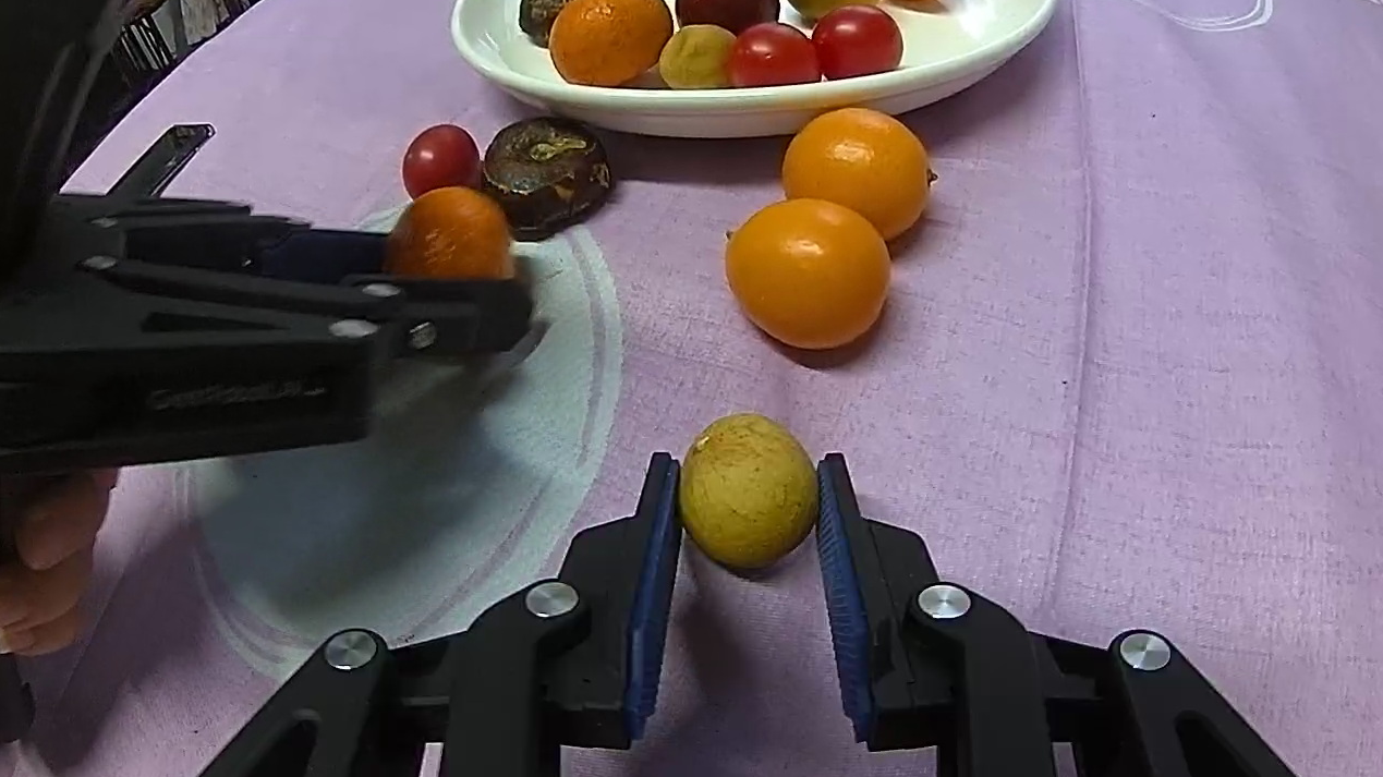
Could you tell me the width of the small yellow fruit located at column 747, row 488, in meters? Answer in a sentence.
The breadth of the small yellow fruit located at column 747, row 488 is about 0.026 m.
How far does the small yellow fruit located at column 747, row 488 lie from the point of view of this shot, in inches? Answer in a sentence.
The distance between the lens and the small yellow fruit located at column 747, row 488 is 4.3 in.
